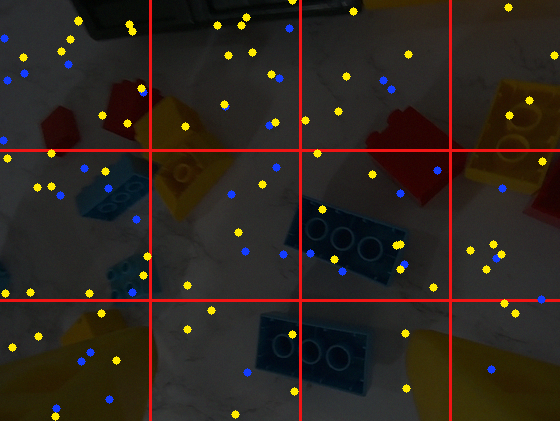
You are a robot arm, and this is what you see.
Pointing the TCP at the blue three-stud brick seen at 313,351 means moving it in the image down.
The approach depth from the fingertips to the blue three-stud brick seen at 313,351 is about 73 mm.
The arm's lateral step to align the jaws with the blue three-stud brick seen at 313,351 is 18 mm to the right.
